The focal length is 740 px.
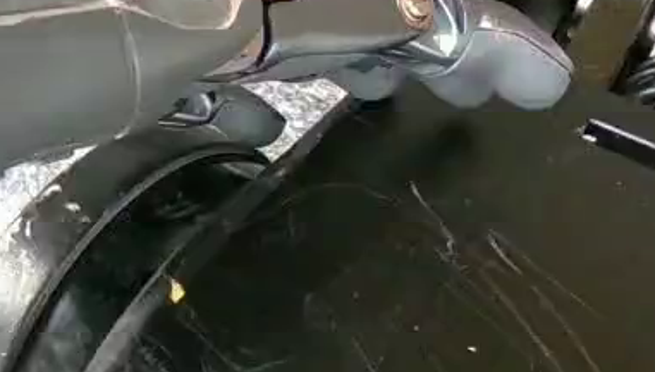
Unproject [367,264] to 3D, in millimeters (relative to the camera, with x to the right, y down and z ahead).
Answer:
(6, 11, 106)

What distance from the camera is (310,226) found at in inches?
4.37

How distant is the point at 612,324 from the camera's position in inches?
3.93

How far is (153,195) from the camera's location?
0.397 ft

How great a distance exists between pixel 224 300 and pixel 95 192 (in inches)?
1.23

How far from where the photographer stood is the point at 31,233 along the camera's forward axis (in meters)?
0.12

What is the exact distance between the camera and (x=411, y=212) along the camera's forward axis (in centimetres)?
11.3

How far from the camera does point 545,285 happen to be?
0.10 m

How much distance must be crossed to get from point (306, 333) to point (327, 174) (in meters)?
0.03

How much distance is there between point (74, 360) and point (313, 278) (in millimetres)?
38

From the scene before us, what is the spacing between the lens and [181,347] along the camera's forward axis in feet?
0.32

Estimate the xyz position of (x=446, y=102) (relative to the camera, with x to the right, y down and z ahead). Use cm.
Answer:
(2.1, -1.5, 13.3)

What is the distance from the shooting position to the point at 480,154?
124 mm

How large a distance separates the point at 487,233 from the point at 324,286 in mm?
27

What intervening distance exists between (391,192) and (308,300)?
24 millimetres

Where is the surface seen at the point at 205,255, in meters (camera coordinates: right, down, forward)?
(-0.017, 0.010, 0.107)

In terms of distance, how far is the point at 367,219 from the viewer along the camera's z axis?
0.11 metres
